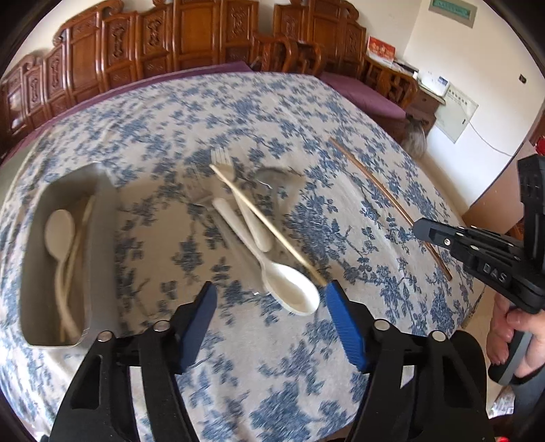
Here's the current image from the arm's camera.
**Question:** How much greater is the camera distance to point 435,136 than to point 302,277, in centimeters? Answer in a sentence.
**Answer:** Point 435,136 sits 102.9 cm further back.

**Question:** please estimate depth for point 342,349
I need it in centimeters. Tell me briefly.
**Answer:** Somewhere near 16.5 cm.

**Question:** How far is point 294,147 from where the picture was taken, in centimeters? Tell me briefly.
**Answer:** Approximately 31.3 cm.

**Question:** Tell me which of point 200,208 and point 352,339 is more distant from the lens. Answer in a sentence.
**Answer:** Point 200,208 is farther.

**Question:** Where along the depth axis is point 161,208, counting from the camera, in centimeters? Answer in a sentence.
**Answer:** The depth is 22.0 cm.

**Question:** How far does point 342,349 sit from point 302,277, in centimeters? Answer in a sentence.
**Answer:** The distance is about 8.1 cm.

